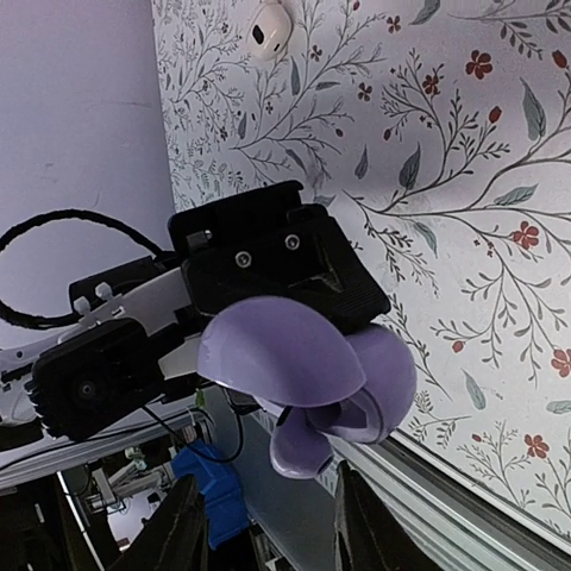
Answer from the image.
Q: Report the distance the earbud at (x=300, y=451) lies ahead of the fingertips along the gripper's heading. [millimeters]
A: Around 6mm to go.
